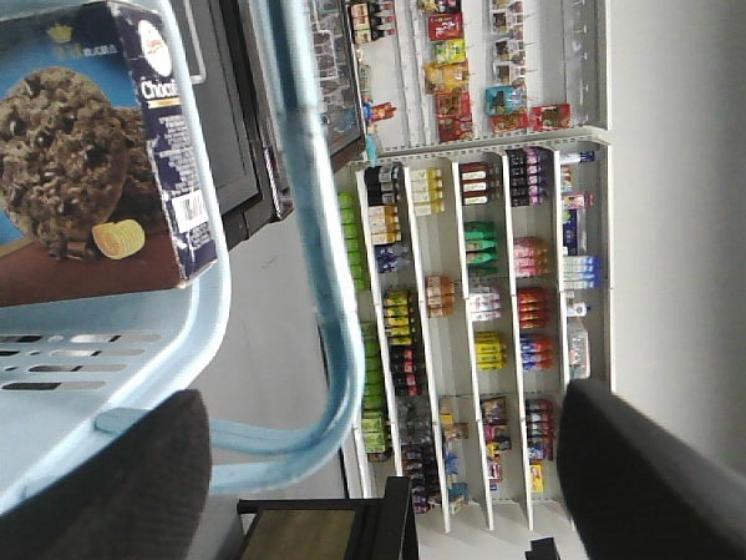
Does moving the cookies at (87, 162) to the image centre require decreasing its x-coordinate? no
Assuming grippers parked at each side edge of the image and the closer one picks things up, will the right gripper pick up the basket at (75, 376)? no
